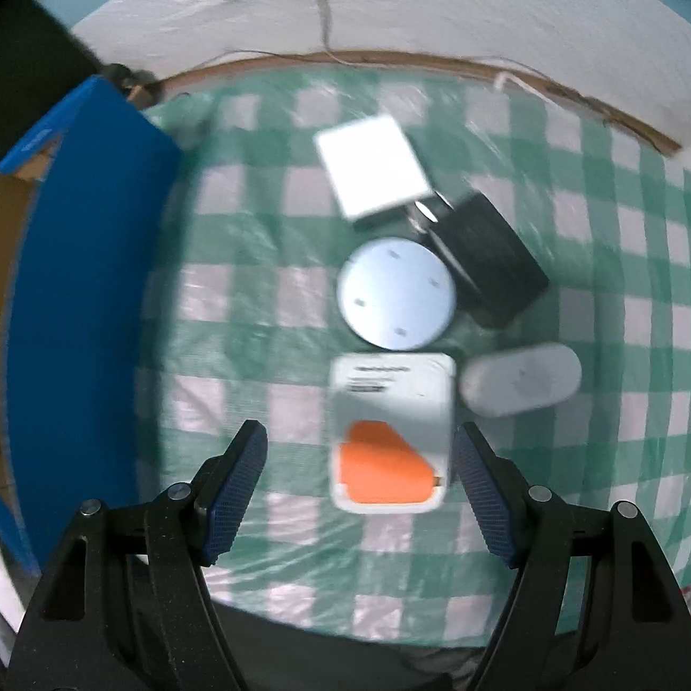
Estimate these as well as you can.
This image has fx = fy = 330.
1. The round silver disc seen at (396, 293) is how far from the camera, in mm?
162 millimetres.
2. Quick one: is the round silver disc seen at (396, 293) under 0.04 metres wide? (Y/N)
N.
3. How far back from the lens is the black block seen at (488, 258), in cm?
14.8 centimetres.
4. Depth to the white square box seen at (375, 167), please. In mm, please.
163 millimetres.
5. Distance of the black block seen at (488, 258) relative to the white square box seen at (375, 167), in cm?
7.9 centimetres.
